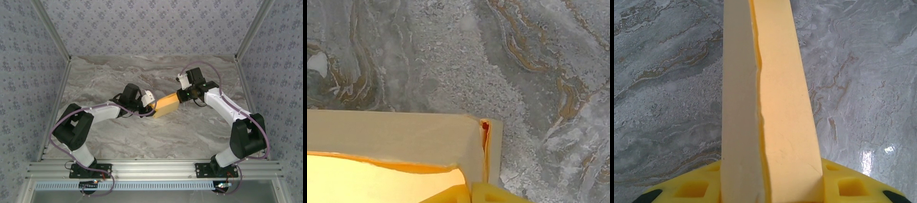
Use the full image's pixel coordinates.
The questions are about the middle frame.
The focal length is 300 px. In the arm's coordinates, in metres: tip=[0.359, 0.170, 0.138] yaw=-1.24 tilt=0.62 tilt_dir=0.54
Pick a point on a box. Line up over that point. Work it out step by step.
Box: pixel (345, 135)
Going straight down, the gripper lands at: (496, 163)
Error right in the picture ≈ -0.047 m
Error up in the picture ≈ 0.020 m
Picture right, in the arm's axes = (cos(yaw), sin(yaw)) = (cos(-1.24), sin(-1.24)) = (0.325, -0.946)
Picture up, in the arm's axes = (-sin(yaw), cos(yaw)) = (0.946, 0.325)
Move = error right × picture right + error up × picture up = -0.047 × (0.325, -0.946) + 0.020 × (0.946, 0.325) = (0.004, 0.051) m
Target = tip + move = (0.359, 0.170) + (0.004, 0.051) = (0.363, 0.221) m
Distance to move = √(0.004² + 0.051²) = 0.051 m
Lined up to begin with (within 0.02 m)? 0.051 ≥ 0.02, so no
